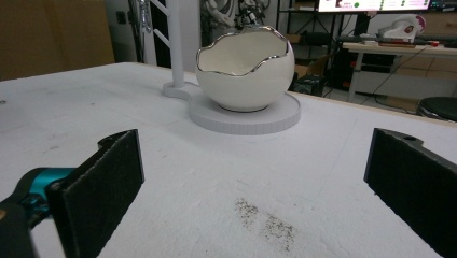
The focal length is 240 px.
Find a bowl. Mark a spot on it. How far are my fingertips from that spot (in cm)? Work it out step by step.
Where the fingertips would meet: at (246, 142), depth ≈ 11.2 cm
Bowl: at (246, 61), depth ≈ 36.6 cm
Ahead = object depth - fingertip depth = 36.6 - 11.2 = 25.4 cm
Right of the fingertips ≈ 1.9 cm
Down from the fingertips ≈ -11.1 cm
Straight-line distance = √(ahead² + right² + down²) = √(25.4² + 1.9² + (-11.1)²) = 27.8 cm
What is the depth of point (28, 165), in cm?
23.1
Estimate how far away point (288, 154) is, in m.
0.250
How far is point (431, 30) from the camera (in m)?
1.639
